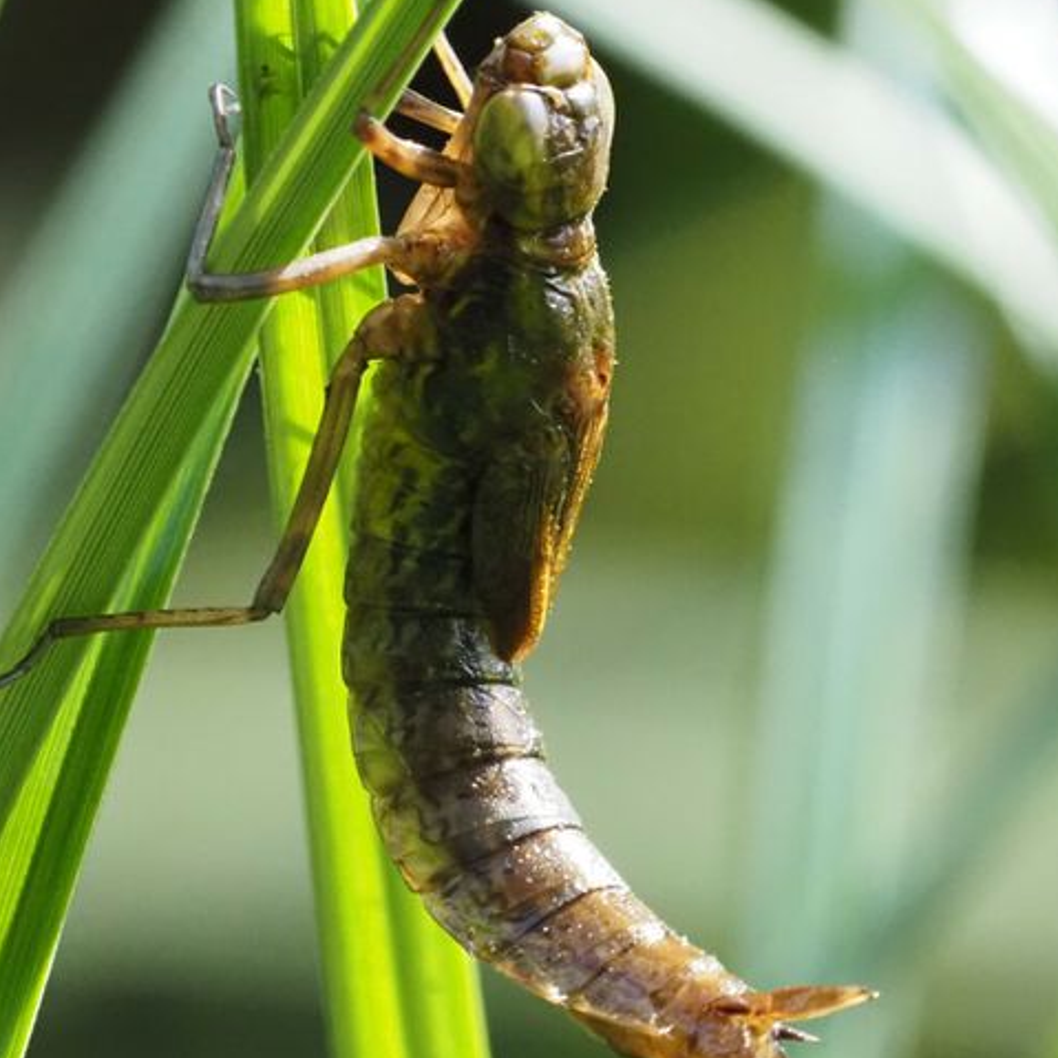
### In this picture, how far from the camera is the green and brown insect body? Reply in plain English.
Maybe 9.9 cm.

